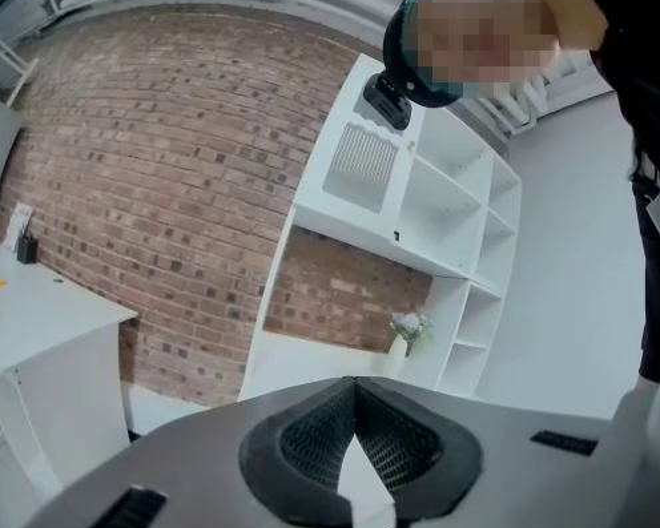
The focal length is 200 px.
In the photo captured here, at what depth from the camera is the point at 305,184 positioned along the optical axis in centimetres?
51.6

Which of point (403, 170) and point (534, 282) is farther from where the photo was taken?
point (534, 282)

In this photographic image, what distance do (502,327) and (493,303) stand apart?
16.68 inches

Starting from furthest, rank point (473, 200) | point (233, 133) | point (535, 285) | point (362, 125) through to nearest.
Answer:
point (535, 285)
point (233, 133)
point (473, 200)
point (362, 125)

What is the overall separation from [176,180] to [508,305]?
6.218 feet

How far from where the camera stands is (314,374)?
2.346ft

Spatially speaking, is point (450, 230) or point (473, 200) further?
point (450, 230)

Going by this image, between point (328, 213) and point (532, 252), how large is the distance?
4.338ft

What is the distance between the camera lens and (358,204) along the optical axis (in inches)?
21.72

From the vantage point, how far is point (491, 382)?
2.954 feet

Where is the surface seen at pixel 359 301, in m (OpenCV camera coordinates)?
(0.136, 0.170, 0.895)

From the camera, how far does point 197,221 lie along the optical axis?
2.424 ft

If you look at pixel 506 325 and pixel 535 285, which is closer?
pixel 535 285

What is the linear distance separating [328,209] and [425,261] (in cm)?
40.0

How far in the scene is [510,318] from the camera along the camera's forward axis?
3.076 feet

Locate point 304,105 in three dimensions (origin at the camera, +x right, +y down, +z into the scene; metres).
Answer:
(-0.137, -0.750, 0.823)

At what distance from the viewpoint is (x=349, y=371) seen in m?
0.768

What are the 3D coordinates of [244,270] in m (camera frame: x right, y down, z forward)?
(-0.346, 0.024, 0.786)

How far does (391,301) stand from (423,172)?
0.595 metres

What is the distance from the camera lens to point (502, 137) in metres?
1.175

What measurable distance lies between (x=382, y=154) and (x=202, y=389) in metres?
1.164

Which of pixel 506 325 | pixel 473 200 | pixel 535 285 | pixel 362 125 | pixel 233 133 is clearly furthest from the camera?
pixel 506 325

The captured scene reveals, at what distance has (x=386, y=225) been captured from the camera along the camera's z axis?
0.566 m
